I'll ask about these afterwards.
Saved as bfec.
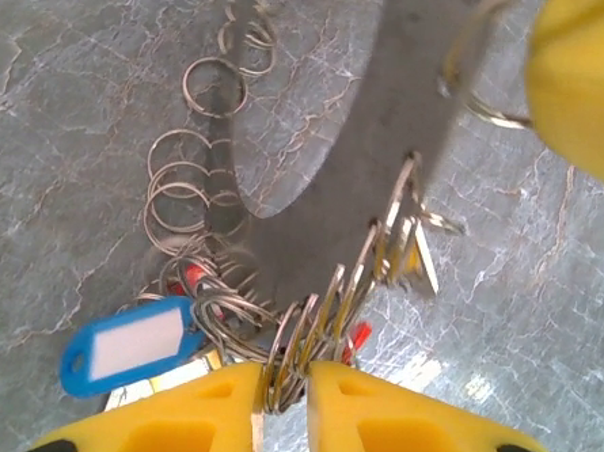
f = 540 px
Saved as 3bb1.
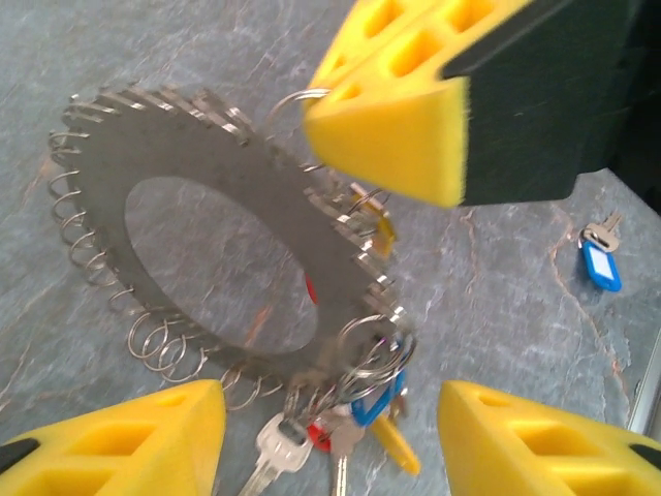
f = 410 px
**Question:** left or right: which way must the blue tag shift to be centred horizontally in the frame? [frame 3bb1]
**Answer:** left

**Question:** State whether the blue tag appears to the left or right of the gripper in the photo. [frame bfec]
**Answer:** left

